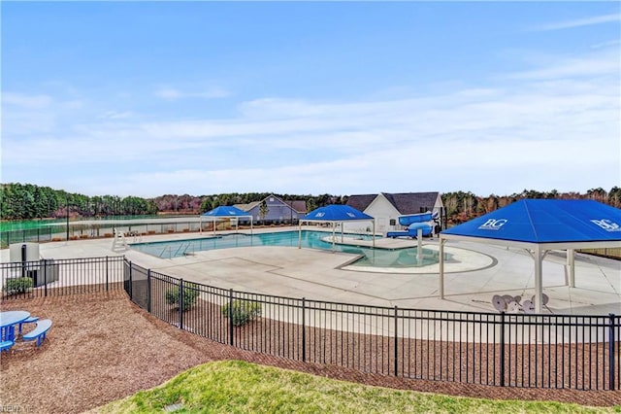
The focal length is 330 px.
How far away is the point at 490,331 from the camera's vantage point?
8477mm

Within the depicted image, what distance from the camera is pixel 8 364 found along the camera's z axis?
6.62 m

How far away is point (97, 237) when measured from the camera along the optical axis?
31750 millimetres

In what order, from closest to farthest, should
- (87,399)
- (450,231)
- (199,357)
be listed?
1. (87,399)
2. (199,357)
3. (450,231)

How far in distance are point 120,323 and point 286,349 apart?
4894 mm

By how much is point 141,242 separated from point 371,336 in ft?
85.0

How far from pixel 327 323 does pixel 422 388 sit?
12.4 ft

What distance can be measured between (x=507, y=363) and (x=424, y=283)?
692 cm

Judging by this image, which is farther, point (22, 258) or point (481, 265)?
point (481, 265)

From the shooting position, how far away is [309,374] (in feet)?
19.8

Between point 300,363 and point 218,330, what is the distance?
279cm

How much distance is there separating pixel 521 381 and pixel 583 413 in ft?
3.36

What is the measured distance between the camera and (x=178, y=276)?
1488cm

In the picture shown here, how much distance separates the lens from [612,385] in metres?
5.58

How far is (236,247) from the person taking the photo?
2525 cm

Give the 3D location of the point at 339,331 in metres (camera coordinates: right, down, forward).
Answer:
(0.73, 3.16, 8.32)

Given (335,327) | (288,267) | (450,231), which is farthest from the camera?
(288,267)

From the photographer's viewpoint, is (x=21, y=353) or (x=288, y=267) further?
(x=288, y=267)

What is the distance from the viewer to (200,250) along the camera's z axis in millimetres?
23969

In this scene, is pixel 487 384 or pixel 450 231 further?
pixel 450 231

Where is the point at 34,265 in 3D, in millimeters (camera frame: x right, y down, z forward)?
(-10434, 2219, 12398)

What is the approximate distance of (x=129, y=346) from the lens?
7.43 m

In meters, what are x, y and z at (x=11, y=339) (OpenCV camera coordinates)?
(-6.82, 3.02, 7.47)
